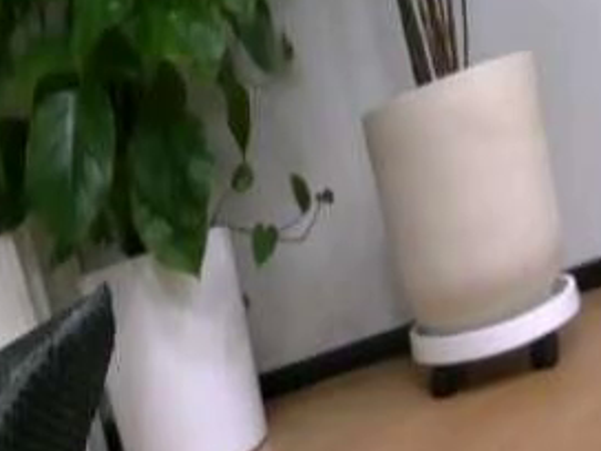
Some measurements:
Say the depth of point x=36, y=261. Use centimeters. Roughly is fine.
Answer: ~181 cm
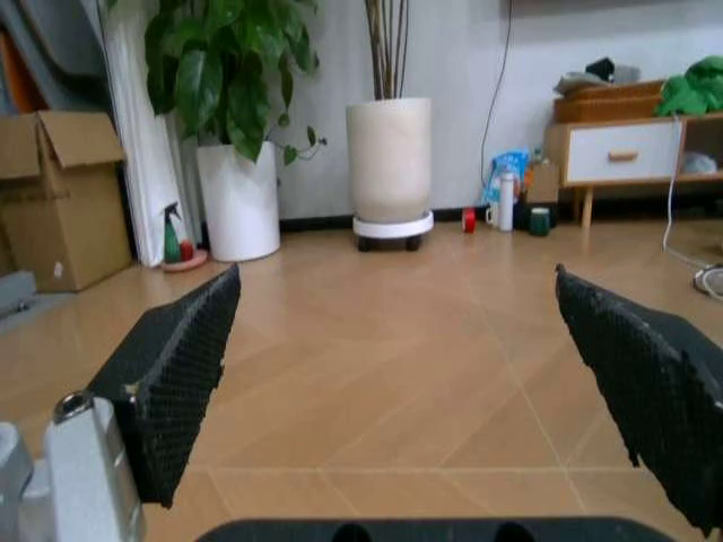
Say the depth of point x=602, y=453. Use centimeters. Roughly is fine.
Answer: ~62 cm
